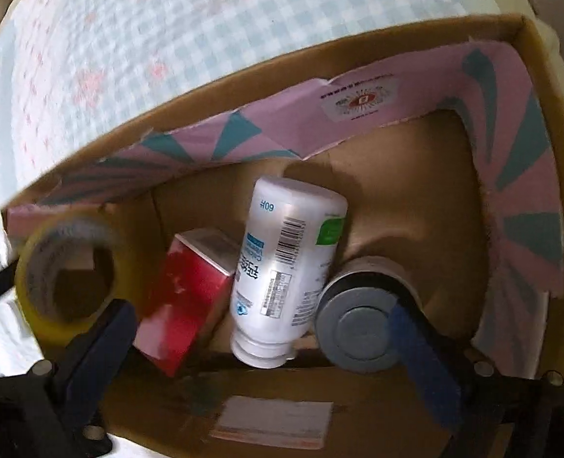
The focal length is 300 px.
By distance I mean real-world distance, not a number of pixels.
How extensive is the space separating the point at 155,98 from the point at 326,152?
0.444ft

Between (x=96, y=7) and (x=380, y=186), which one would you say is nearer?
(x=380, y=186)

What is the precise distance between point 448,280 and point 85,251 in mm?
261

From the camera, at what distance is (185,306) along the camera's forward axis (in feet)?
0.543

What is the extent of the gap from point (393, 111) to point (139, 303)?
0.580ft

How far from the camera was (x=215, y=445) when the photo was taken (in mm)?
126

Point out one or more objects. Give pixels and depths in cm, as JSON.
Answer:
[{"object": "red carton", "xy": [186, 299], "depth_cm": 16.4}, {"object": "white supplement bottle", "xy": [285, 266], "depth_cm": 13.4}, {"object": "grey round-lidded container", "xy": [362, 328], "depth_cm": 12.5}]

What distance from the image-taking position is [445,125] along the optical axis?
13.3 centimetres

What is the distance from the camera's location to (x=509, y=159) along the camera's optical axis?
0.085m

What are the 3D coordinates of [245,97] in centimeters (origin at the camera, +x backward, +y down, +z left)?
(-8.2, -3.9, 1.0)

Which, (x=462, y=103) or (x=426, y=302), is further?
(x=426, y=302)

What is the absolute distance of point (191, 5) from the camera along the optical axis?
0.170 meters

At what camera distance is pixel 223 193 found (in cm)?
18.3

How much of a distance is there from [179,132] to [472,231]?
0.148 m

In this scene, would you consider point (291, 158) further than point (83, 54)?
No

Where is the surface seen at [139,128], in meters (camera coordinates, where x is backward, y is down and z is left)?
(-0.092, -0.035, 0.050)

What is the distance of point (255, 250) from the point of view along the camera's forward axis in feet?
0.457

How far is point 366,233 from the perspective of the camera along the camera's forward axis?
15.8cm
